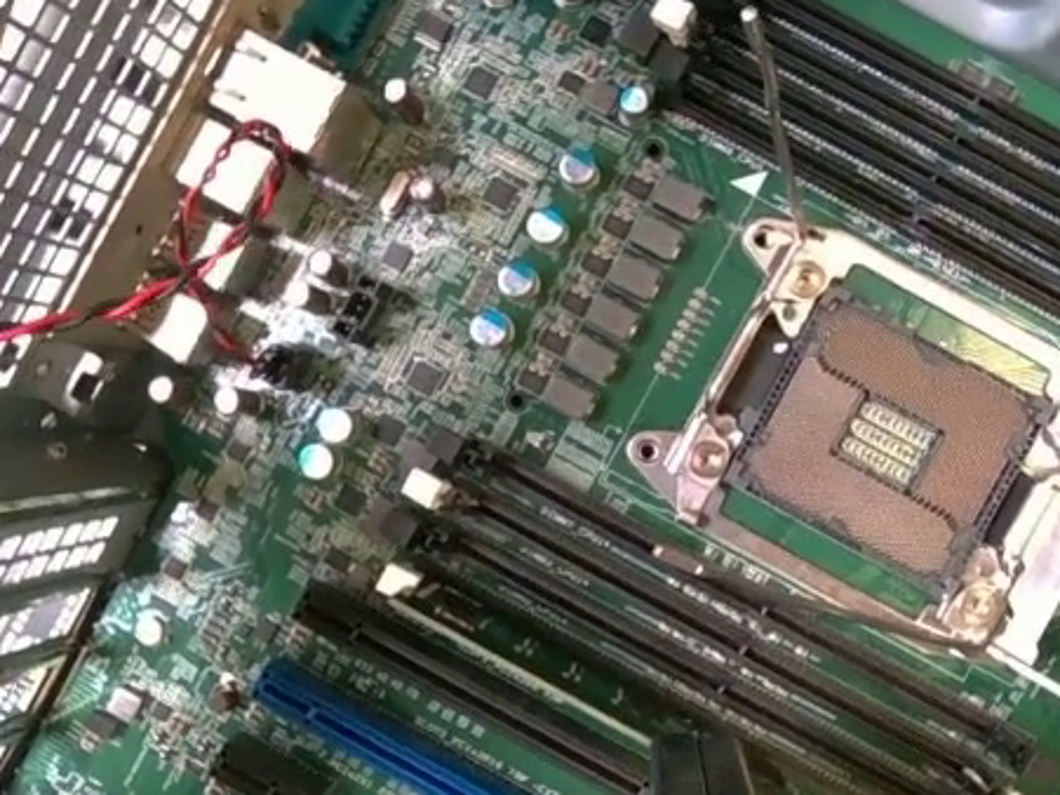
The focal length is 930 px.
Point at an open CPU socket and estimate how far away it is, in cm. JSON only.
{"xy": [891, 433], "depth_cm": 21.5}
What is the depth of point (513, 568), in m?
0.211
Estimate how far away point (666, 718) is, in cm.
20.7
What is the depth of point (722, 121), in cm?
21.0
